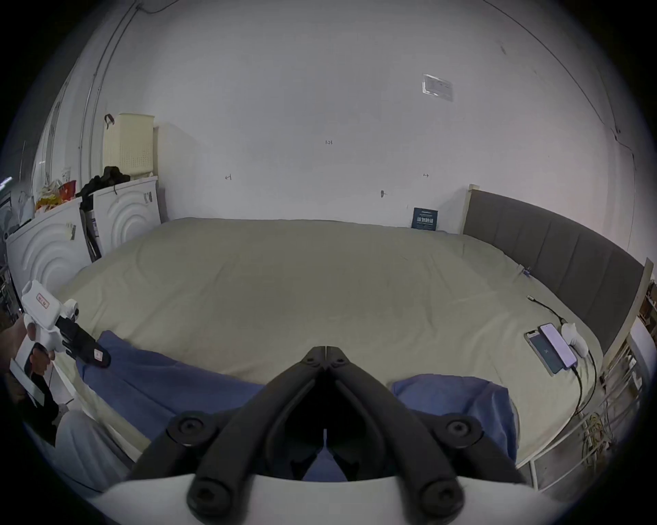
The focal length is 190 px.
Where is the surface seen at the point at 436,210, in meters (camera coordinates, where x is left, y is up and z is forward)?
(-0.706, 0.342, 1.117)

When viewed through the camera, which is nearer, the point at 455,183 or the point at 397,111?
the point at 397,111

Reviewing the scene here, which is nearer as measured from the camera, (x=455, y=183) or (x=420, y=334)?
(x=420, y=334)

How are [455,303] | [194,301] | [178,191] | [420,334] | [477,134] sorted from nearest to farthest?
[420,334]
[194,301]
[455,303]
[477,134]
[178,191]

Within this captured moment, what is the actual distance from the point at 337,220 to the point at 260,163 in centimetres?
60.1

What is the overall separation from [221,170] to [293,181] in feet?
1.649

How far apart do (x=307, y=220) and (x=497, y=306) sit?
3.158 feet

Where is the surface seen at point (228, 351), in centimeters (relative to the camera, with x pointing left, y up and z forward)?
(16.5, -14.5, 27.2)

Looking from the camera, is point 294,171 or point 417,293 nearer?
point 417,293

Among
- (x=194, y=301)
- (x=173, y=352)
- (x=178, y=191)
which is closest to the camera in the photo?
(x=173, y=352)

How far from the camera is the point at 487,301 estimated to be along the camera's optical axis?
411 millimetres

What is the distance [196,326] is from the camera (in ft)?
1.004

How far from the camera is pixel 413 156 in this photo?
3.241 feet

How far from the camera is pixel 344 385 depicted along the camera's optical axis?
0.071 m

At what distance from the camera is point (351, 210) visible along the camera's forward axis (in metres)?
1.148

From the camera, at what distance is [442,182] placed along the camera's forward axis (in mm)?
1036

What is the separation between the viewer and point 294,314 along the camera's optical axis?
37.0 centimetres

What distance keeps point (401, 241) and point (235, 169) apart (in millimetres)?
1065

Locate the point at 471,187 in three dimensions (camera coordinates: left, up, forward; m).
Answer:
(-0.927, 0.488, 0.979)

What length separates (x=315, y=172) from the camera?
1059mm

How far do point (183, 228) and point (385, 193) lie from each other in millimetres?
1201

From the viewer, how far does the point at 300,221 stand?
1.046 m

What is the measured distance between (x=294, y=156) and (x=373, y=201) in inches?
21.48
